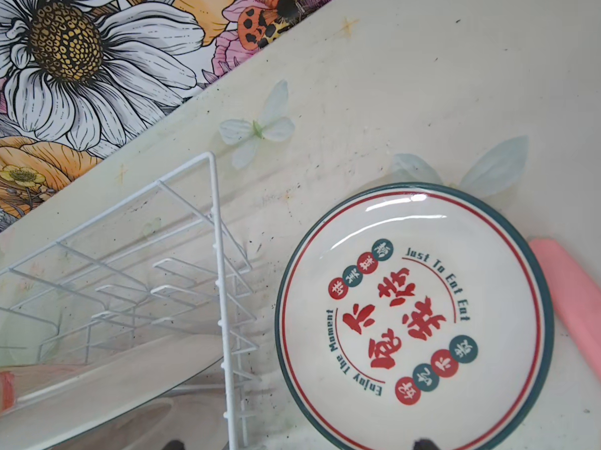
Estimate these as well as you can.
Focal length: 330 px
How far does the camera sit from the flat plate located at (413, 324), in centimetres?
About 25.0 centimetres
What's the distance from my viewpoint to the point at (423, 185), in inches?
About 10.6 inches
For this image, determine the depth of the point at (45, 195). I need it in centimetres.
About 65.6 centimetres
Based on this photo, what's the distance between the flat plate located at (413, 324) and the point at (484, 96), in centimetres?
About 19.2 centimetres
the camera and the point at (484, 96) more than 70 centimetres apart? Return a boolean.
False
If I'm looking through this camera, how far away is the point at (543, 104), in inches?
About 10.8 inches
